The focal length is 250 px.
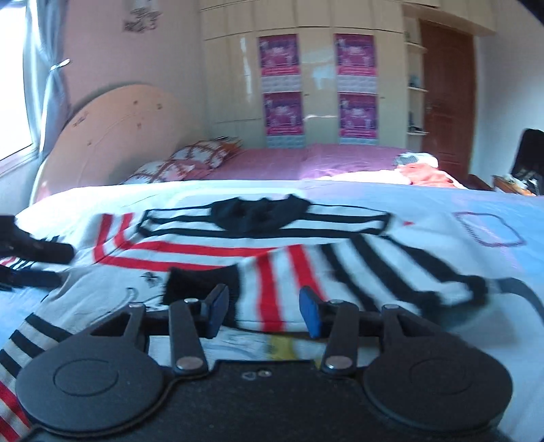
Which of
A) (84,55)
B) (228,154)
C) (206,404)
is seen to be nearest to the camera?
(206,404)

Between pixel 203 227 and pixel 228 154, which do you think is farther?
pixel 228 154

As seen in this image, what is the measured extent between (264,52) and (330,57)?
652 mm

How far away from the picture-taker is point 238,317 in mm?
212

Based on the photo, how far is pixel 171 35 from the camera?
1.601 metres

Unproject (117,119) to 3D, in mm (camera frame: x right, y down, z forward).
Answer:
(-901, -675, 1225)

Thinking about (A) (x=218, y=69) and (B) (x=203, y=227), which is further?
(A) (x=218, y=69)

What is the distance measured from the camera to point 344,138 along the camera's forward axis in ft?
7.887

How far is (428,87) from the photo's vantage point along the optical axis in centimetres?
223.3

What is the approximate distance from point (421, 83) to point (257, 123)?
2.035 m

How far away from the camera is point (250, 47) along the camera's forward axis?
2053 millimetres

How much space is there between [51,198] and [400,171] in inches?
62.20

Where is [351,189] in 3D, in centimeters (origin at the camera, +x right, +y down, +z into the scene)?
(15.6, -7.7, 44.6)

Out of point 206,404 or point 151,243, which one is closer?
point 206,404

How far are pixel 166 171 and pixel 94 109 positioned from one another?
1.907ft

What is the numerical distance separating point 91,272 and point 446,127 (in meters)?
3.604

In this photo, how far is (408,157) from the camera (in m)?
1.349

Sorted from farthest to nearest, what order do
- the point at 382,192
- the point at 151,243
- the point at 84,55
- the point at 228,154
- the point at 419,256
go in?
the point at 228,154
the point at 84,55
the point at 382,192
the point at 151,243
the point at 419,256

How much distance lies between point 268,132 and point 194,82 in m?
0.936

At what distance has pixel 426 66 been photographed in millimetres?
2095

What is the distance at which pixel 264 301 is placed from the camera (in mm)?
223

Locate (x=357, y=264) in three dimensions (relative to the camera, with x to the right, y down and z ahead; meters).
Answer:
(0.096, 0.035, 0.254)

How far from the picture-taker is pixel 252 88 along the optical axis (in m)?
2.297
